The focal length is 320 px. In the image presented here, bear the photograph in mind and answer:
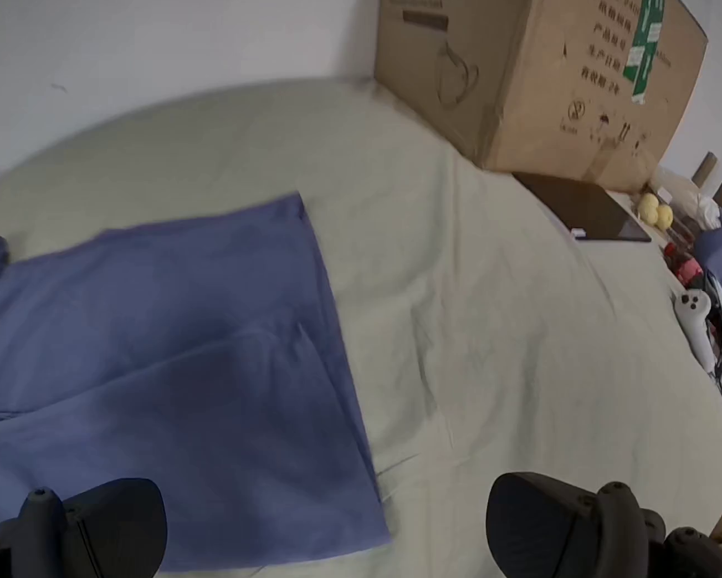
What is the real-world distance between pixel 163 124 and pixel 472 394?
2.425 feet

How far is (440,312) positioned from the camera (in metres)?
0.271

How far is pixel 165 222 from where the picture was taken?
0.315m

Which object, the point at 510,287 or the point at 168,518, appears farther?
the point at 510,287

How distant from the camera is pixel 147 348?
21.4cm

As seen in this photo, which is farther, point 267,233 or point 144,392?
point 267,233

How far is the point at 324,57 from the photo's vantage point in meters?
0.762

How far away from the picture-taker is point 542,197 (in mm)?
437

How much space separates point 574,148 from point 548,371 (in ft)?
1.455

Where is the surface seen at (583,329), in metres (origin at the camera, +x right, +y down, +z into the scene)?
(0.235, 0.035, 0.279)

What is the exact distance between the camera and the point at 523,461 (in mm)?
193

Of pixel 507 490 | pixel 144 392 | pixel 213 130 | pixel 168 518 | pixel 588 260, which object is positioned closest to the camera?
pixel 507 490

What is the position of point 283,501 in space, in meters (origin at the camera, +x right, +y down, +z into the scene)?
(-0.046, 0.132, 0.162)

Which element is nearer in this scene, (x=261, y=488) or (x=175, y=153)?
(x=261, y=488)

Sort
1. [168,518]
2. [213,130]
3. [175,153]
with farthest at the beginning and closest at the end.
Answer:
[213,130]
[175,153]
[168,518]

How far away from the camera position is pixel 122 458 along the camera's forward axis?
15.7 cm

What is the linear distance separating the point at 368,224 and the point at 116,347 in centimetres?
27.5

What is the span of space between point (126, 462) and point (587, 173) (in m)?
0.794

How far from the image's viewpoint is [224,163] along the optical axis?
409 mm

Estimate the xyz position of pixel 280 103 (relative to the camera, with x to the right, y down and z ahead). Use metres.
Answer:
(-0.162, -0.404, 0.594)

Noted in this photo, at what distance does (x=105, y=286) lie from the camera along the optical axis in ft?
0.819

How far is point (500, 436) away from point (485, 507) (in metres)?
0.054

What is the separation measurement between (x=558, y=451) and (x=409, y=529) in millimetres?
136
